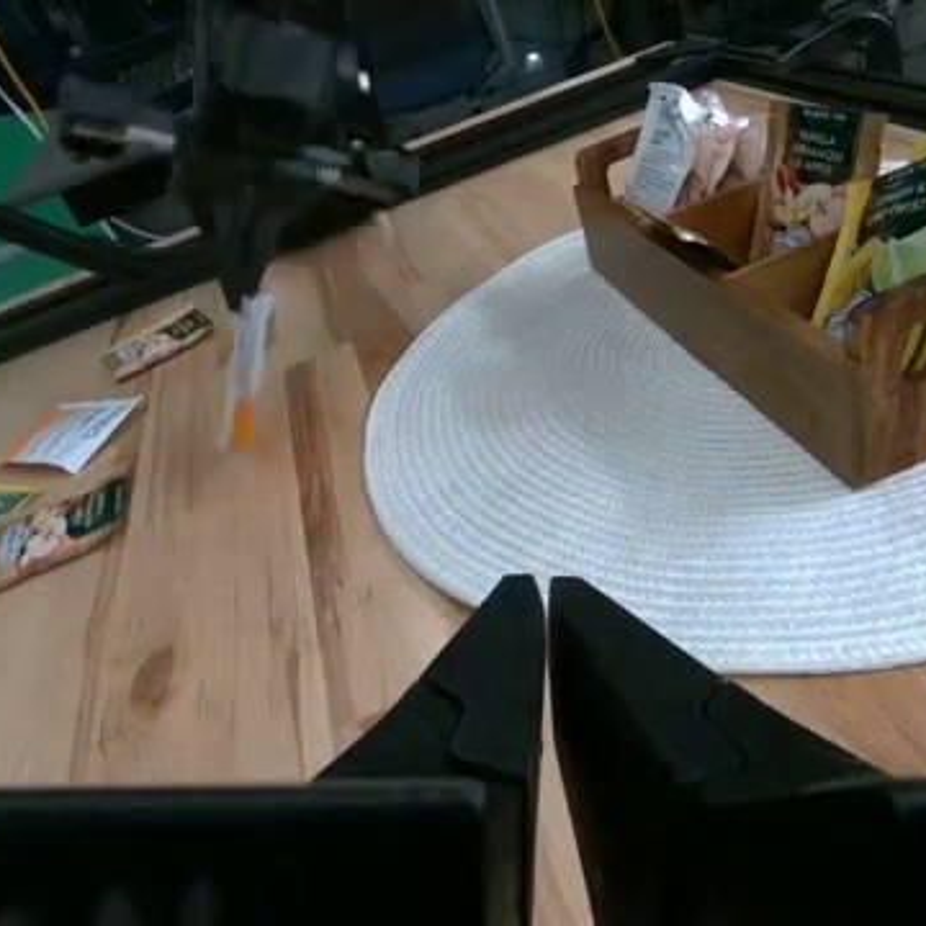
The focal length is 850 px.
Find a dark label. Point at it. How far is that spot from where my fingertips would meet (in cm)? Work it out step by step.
Where the fingertips would meet: pixel (555, 611), depth ≈ 10.9 cm
Dark label: pixel (824, 129), depth ≈ 34.0 cm
Ahead = object depth - fingertip depth = 34.0 - 10.9 = 23.1 cm
Right of the fingertips ≈ 13.2 cm
Down from the fingertips ≈ -15.6 cm
Straight-line distance = √(ahead² + right² + down²) = √(23.1² + 13.2² + (-15.6)²) = 30.8 cm
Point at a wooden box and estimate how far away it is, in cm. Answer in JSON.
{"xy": [875, 415], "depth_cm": 26.5}
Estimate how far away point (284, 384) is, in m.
0.477
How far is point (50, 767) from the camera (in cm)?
29.3
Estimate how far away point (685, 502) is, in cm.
30.0
